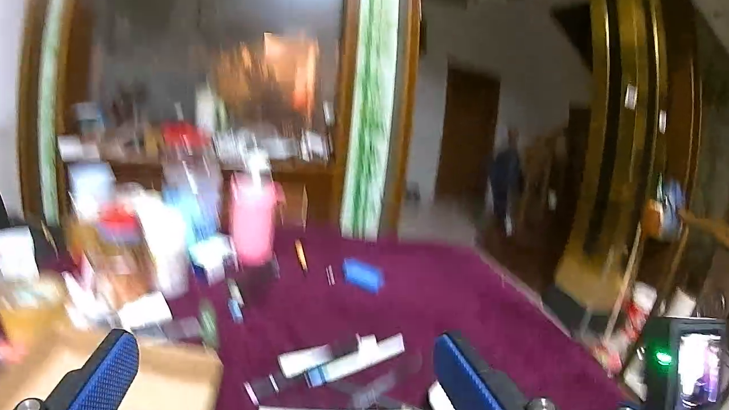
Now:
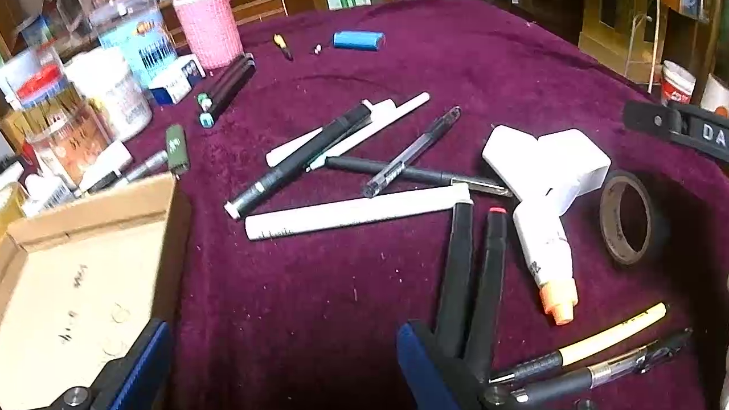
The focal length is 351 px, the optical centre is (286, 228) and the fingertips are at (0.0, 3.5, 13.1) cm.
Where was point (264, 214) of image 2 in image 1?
[273, 407]
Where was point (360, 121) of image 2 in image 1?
[351, 352]
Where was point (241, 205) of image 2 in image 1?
[260, 396]
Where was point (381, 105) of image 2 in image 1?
[367, 339]
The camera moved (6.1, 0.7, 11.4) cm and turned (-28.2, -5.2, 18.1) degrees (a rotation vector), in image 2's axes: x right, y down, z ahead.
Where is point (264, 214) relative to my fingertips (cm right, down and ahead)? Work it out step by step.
Same point in image 1: (273, 407)
Lens distortion: too large to triangulate
Depth by eye ≈ 21.9 cm
Right of the camera = (x - centre x) * depth / focal length = (264 - 286) * 21.9 / 351 = -1.4 cm
Down from the camera = (y - centre y) * depth / focal length = (214 - 228) * 21.9 / 351 = -0.9 cm
From the fingertips = (right, down, depth) - fingertips = (-1.4, -0.9, 21.9) - (0.0, 3.5, 13.1) = (-1.4, -4.4, 8.8) cm
Between the fingers? no
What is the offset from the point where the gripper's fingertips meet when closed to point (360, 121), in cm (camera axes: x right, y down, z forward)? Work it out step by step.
Same point in image 1: (351, 352)
Lens distortion: too large to triangulate
Depth by eye ≈ 26.6 cm
Right of the camera ≈ 6.0 cm
Down from the camera ≈ -8.5 cm
From the fingertips = (right, down, depth) - fingertips = (6.0, -8.5, 26.6) - (0.0, 3.5, 13.1) = (6.0, -12.0, 13.5) cm
Between the fingers? no
